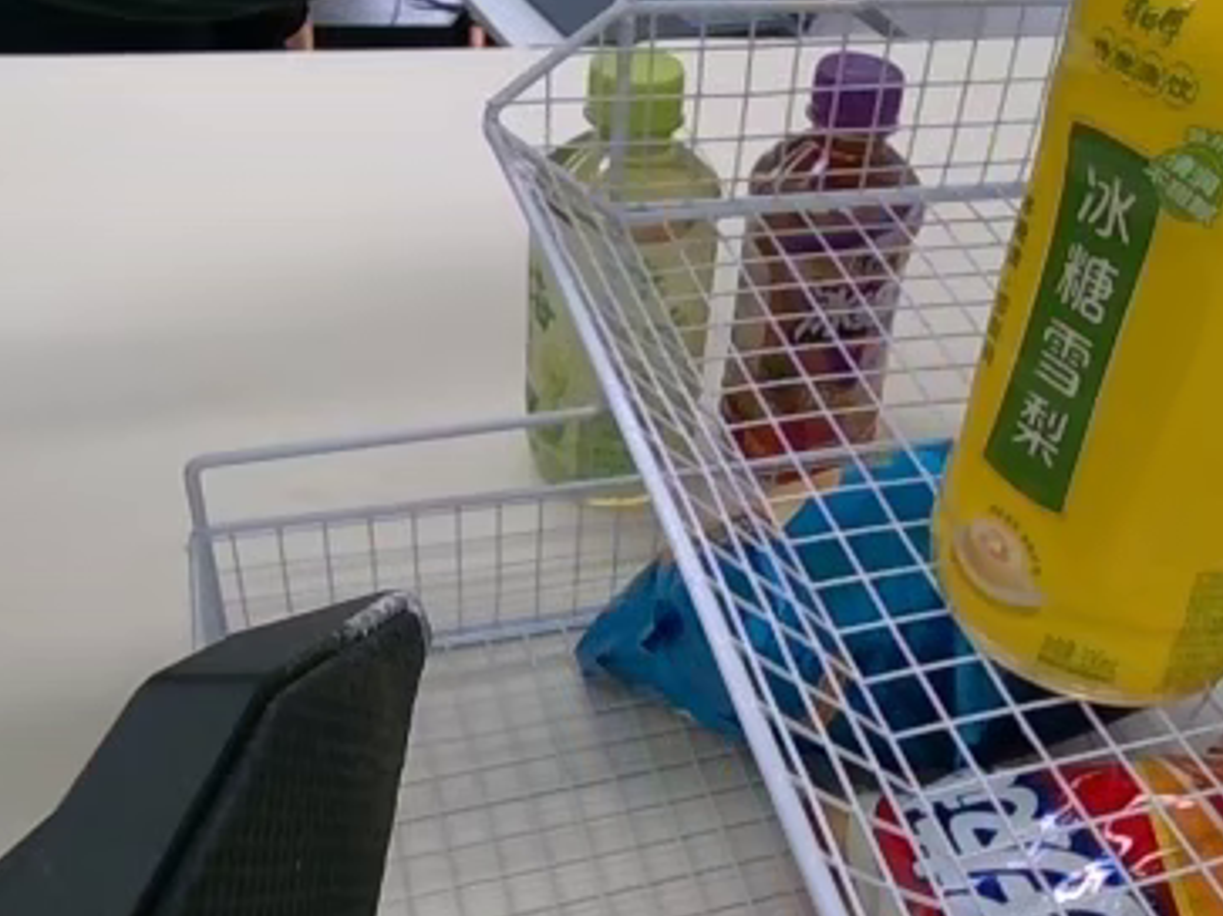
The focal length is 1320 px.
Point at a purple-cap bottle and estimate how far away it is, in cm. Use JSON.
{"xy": [857, 92], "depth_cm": 39.3}
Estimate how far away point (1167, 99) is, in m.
0.161
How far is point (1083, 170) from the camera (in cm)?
17.6
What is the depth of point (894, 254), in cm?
40.8
